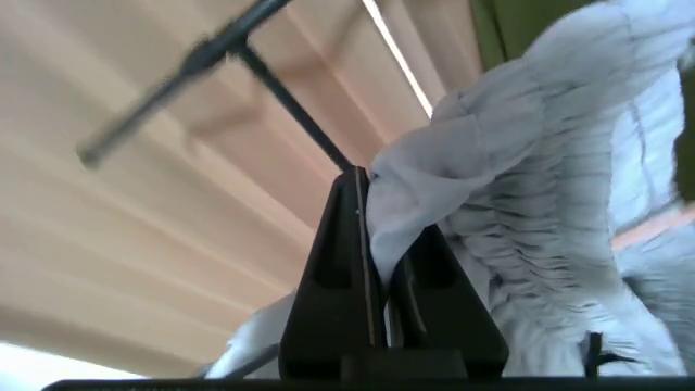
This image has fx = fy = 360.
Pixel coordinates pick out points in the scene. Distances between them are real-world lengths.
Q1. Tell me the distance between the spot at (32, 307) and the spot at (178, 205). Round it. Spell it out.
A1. Fifty-five centimetres.

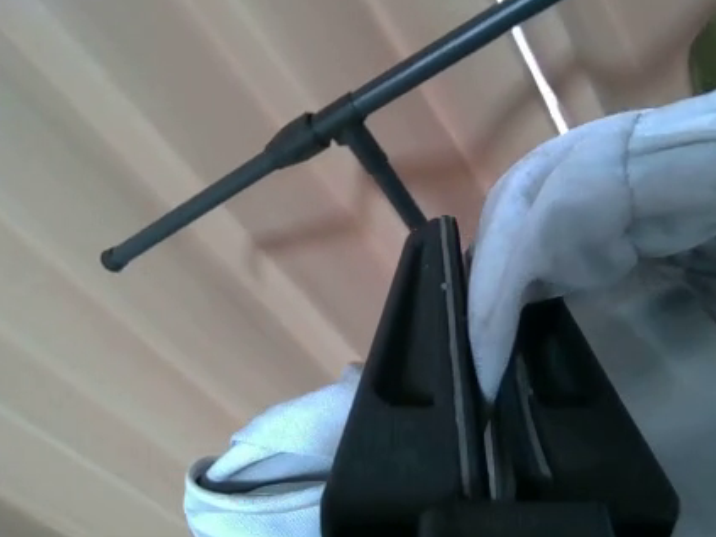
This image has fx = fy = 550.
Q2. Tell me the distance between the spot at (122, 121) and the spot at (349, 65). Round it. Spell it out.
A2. Twenty-seven centimetres.

